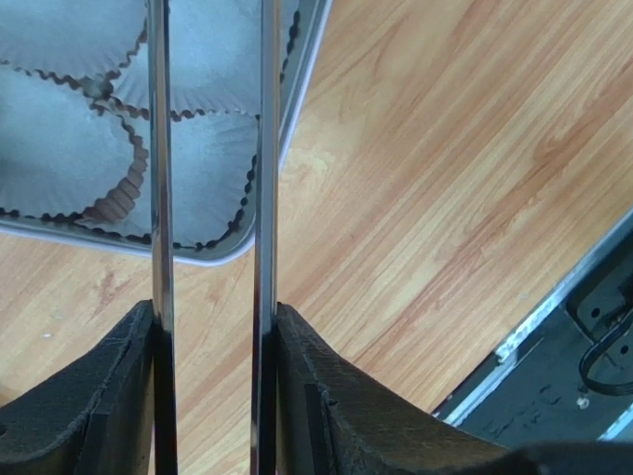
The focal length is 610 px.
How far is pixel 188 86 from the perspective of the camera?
0.24 meters

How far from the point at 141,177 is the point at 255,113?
2.16 inches

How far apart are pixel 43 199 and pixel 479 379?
277mm

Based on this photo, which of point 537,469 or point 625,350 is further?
point 625,350

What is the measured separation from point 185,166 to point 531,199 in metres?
0.20

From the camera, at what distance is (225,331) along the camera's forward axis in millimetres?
309

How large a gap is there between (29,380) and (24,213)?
0.10 meters

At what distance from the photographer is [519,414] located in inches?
15.86

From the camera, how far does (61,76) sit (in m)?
0.21

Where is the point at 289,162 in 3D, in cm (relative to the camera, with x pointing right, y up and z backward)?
(-1.4, 3.6, -29.6)

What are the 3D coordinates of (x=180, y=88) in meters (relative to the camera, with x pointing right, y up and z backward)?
(-0.054, 0.059, -0.235)

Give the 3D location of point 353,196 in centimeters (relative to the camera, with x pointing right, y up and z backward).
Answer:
(1.7, 2.1, -31.5)

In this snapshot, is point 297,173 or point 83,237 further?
point 297,173

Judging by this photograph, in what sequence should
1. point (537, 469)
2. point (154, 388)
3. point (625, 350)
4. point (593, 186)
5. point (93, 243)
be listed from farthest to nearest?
point (625, 350), point (593, 186), point (93, 243), point (154, 388), point (537, 469)

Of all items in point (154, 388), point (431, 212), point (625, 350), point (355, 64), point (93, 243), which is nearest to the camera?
point (154, 388)

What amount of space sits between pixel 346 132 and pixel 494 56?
8.7 cm

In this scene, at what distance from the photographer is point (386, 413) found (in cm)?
8.4

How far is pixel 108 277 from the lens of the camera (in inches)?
10.89

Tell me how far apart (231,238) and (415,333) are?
149 mm

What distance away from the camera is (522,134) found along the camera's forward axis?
344 mm

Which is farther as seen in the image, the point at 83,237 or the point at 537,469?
the point at 83,237

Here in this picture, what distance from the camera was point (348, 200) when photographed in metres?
0.32

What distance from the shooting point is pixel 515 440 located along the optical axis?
0.41 metres
